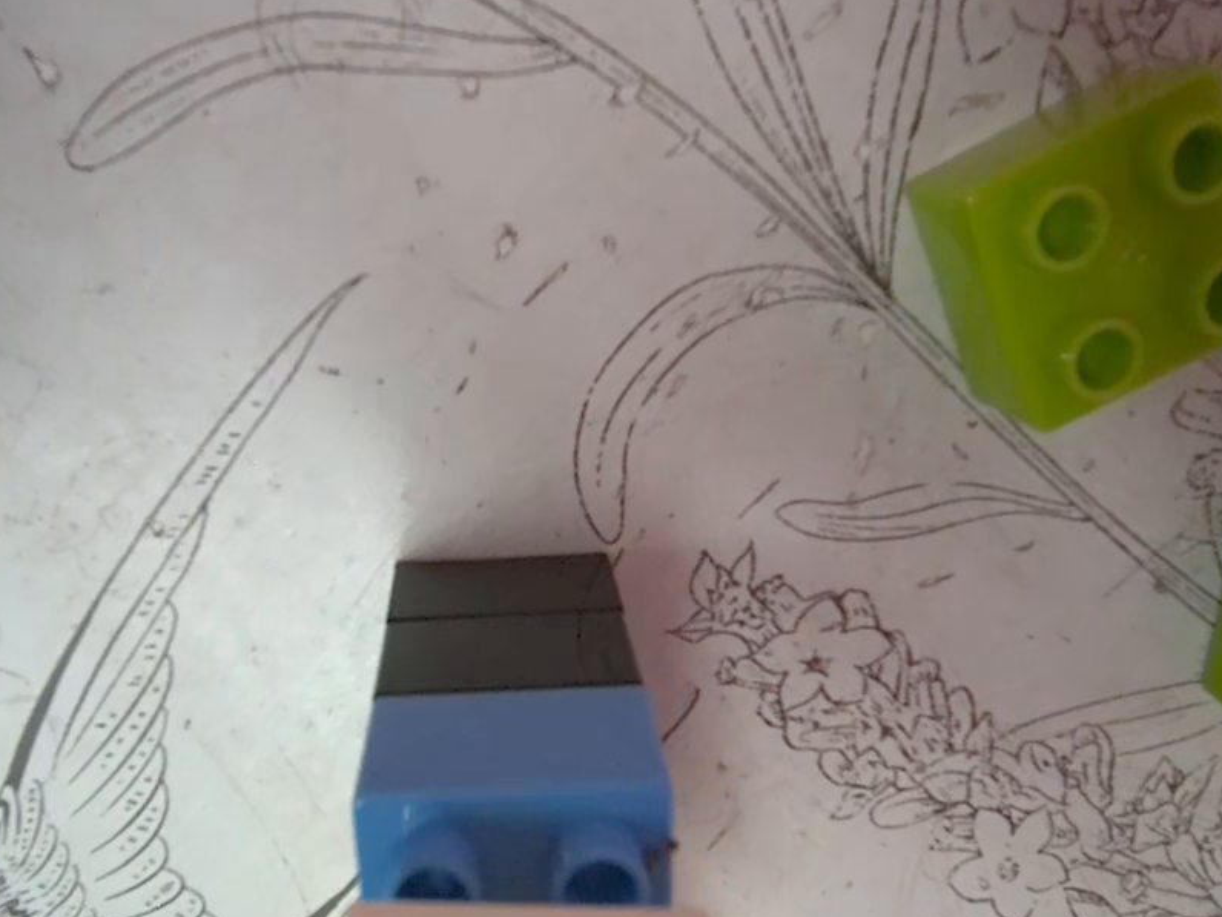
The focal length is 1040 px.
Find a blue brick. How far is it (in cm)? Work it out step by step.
Pixel: (511, 796)
Edges: (356, 794), (670, 794)
Span in the image = 670 - 356 = 314 px
Actual span ≈ 3.1 cm
Distance = focal length * actual span / span in the image = 1040 * 3.1 / 314 = 10.3 cm
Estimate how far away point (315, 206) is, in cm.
13.8
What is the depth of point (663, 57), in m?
0.134
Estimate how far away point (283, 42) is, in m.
0.131
